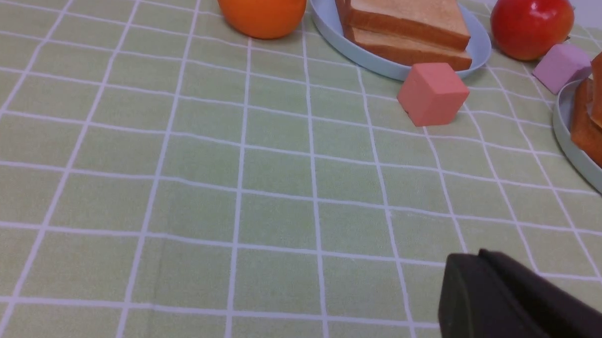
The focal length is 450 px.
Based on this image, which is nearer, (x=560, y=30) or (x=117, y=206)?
(x=117, y=206)

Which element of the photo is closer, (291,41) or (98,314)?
(98,314)

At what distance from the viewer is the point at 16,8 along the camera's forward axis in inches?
13.43

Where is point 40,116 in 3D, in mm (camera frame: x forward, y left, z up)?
(277, 159, 32)

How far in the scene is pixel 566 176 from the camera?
36.6cm

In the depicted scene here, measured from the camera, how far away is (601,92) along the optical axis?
0.354 m

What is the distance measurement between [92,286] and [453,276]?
0.578ft

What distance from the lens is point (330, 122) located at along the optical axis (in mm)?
341

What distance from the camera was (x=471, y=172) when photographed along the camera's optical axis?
1.120 feet

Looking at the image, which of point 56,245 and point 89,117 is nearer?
point 56,245

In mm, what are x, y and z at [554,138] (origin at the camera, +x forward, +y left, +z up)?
(399, -225, 28)

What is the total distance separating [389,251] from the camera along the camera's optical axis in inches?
10.70

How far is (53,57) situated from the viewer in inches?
12.38

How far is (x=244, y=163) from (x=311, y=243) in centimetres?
7.0

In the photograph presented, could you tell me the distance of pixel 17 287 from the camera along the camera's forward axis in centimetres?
20.7

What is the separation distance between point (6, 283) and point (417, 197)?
0.791 feet

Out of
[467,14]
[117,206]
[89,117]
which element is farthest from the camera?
[467,14]

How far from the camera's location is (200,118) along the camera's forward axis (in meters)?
0.309

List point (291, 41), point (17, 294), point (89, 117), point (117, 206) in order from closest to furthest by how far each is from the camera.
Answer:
point (17, 294) < point (117, 206) < point (89, 117) < point (291, 41)

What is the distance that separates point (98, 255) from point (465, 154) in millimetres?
269

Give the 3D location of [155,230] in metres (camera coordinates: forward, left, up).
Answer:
(0.243, 0.079, -0.033)

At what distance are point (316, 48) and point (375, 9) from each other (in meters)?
0.063

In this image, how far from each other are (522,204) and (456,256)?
0.827 ft
